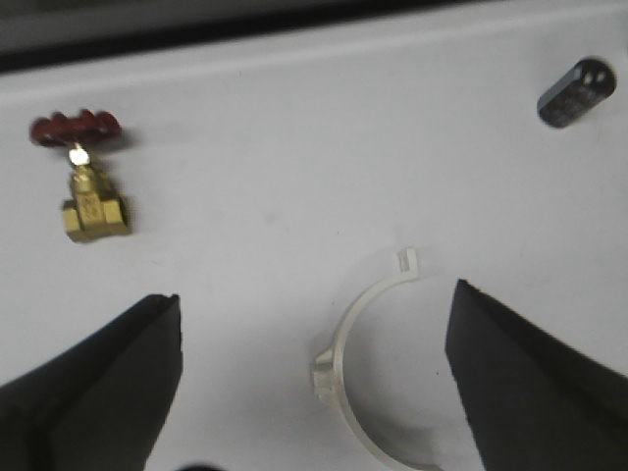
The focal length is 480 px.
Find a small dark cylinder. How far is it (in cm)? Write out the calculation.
Location: (590, 82)
Opposite edges: (562, 77), (590, 109)
Apparent size = √((590 - 562)² + (109 - 77)²) = 43 px
Real size ≈ 2.8 cm
Depth = focal length · real size / apparent size = 480 · 2.8 / 43 = 31.3 cm
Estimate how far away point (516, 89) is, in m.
0.362
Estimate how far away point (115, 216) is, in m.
0.290
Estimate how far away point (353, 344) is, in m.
0.304
